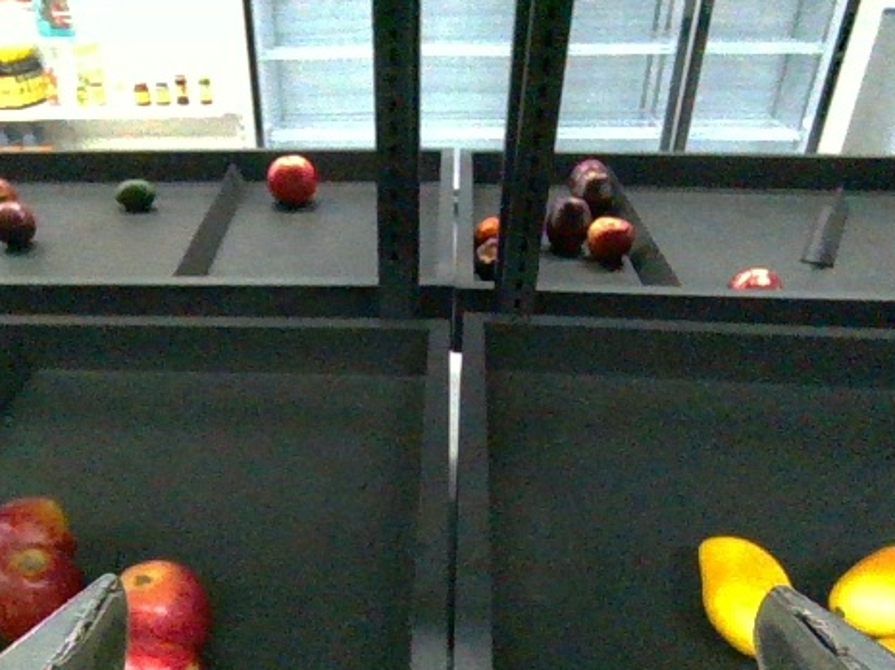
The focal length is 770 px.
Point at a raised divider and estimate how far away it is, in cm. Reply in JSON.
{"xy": [453, 545], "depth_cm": 66.4}
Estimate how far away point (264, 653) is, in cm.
60.0
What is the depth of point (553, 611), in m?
0.637
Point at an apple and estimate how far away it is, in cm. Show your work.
Location: (291, 180)
Edge pixels: (292, 154), (292, 208)
Span in the image = 208 - 154 = 54 px
Real span ≈ 10.1 cm
Depth = focal length · real span / span in the image = 770 · 10.1 / 54 = 144.0 cm
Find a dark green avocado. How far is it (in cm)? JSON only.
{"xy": [137, 195], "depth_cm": 148.8}
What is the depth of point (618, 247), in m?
1.218
